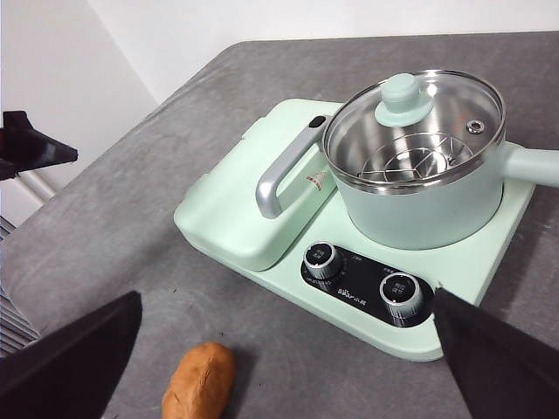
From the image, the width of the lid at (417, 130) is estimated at 9.8 centimetres.
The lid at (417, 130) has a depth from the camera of 34.8 centimetres.
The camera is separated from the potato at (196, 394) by 36.2 centimetres.
